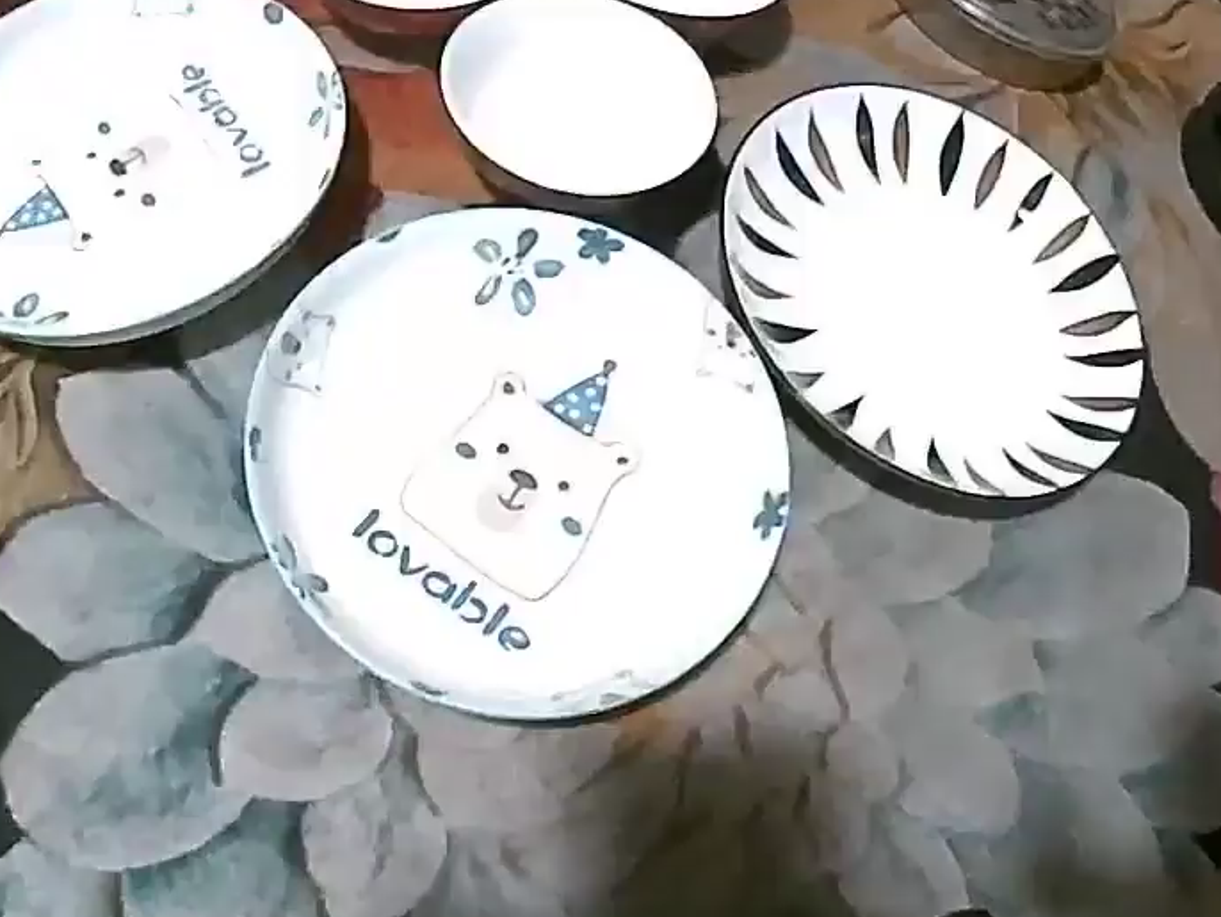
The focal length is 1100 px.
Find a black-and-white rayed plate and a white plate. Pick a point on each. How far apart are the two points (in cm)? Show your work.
Black-and-white rayed plate: at (928, 284), depth ≈ 43.1 cm
White plate: at (513, 444), depth ≈ 39.0 cm
Offset across the image ≈ 20.1 cm
Depth offset = 43.1 − 39.0 = 4.1 cm
Straight-line distance = √(offset across the image² + depth offset²) = √(20.1² + 4.1²) = 20.5 cm
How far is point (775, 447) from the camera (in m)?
0.367
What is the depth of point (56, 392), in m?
0.391
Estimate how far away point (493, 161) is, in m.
0.380
